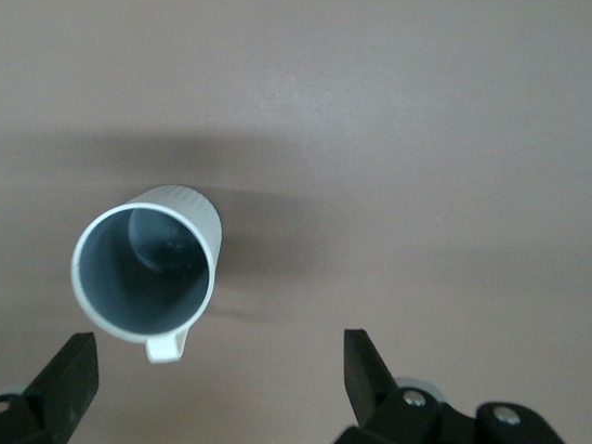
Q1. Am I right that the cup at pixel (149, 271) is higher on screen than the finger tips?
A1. yes

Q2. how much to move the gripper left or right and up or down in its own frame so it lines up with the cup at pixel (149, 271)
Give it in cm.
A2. left 6.5; down 2.6

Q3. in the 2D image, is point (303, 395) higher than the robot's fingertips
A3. no

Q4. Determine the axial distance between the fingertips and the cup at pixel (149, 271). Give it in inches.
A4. 6.4

